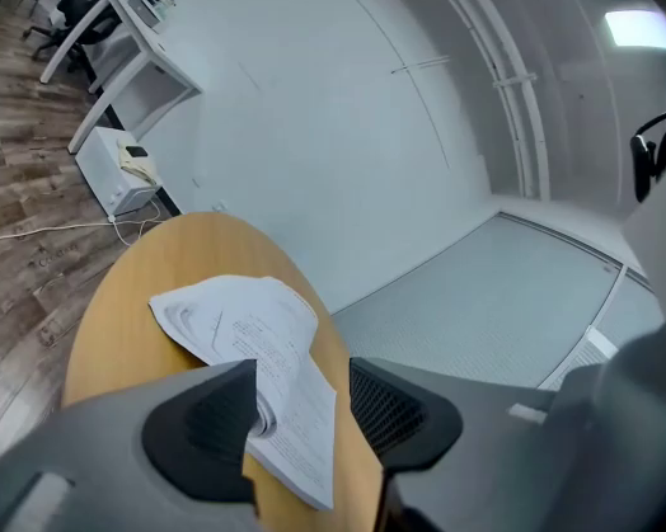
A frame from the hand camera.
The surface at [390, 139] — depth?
I'd say 128.7 cm.
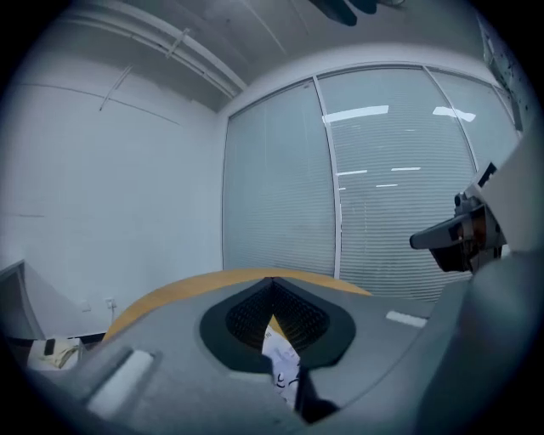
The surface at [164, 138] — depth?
I'd say 96.0 cm.
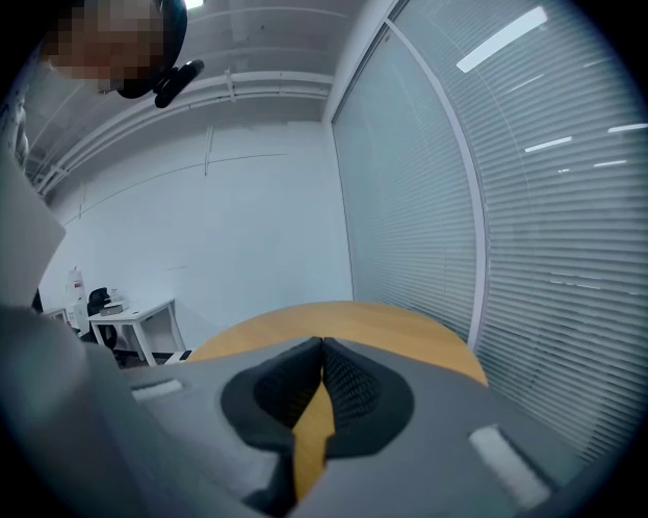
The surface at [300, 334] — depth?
I'd say 62.0 cm.
